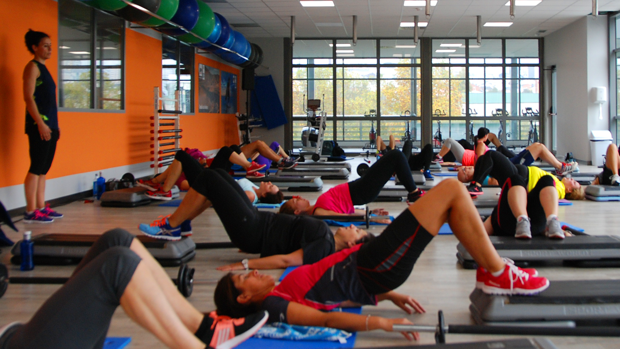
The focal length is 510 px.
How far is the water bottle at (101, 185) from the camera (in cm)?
613.3
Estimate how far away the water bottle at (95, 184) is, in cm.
612.1
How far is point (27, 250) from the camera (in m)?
3.14
